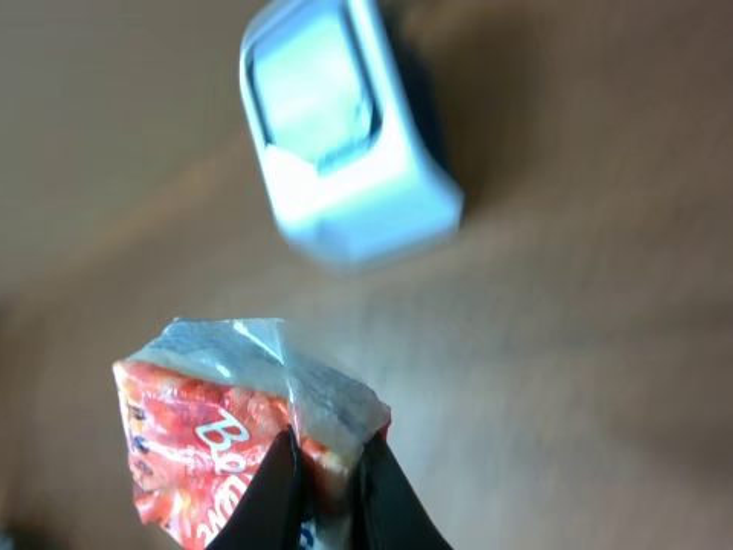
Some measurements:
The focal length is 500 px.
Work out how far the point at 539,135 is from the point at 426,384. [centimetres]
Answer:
13.6 centimetres
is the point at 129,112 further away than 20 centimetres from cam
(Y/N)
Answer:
Y
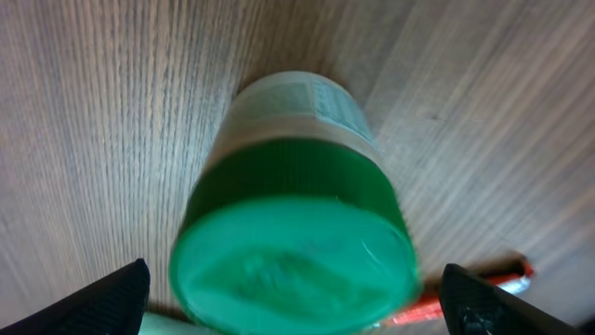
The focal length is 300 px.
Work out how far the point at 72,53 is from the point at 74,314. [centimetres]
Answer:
11.2 centimetres
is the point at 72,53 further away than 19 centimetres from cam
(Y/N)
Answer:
N
